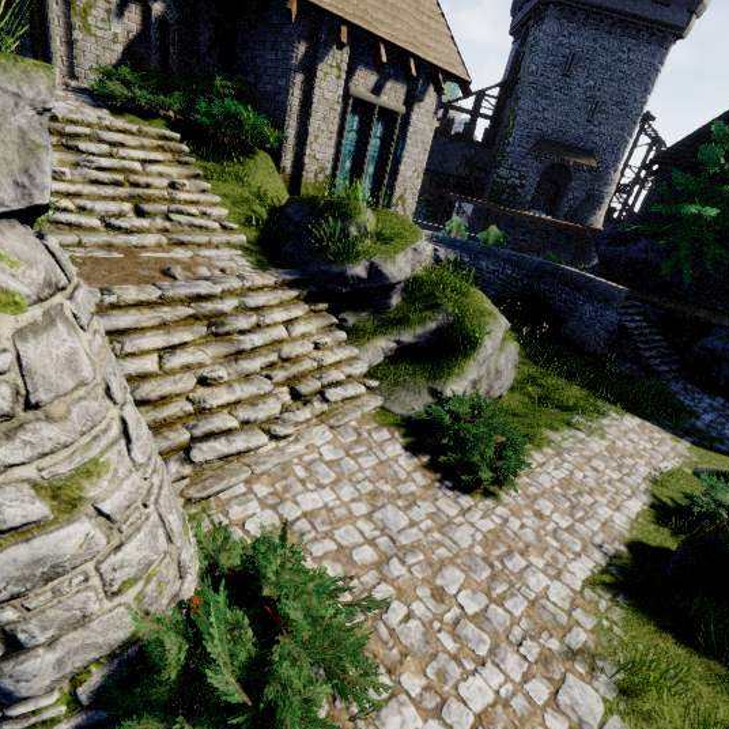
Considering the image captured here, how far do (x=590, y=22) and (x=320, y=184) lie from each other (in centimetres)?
3315

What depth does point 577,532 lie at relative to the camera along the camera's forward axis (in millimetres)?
6889

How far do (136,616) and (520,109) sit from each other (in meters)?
41.2

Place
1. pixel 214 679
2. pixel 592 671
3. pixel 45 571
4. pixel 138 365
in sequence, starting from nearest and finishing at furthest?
1. pixel 45 571
2. pixel 214 679
3. pixel 592 671
4. pixel 138 365

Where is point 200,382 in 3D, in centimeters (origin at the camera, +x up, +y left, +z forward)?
(-27, 235, 625)

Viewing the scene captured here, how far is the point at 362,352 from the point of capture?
28.3ft

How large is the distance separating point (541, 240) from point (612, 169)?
7.57 meters

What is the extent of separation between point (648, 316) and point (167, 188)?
18.5 metres

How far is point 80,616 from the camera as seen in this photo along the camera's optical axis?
2.69 meters

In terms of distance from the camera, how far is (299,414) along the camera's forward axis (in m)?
6.81

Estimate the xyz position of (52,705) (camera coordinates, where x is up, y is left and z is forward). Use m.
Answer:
(-2.16, 1.97, 2.74)

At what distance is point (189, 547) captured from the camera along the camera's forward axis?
379 cm

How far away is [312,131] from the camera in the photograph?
468 inches

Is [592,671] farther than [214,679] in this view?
Yes

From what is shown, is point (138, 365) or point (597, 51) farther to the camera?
point (597, 51)

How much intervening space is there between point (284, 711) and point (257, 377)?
4.69m

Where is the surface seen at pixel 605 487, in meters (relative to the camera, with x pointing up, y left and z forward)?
(-2.41, -4.71, 8.44)

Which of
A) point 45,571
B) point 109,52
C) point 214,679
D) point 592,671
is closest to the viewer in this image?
point 45,571

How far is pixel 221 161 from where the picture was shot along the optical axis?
34.8ft

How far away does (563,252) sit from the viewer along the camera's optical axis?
38784mm

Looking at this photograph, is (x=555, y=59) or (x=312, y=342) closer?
(x=312, y=342)

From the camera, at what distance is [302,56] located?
11015 millimetres

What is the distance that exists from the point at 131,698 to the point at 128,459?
5.35 feet
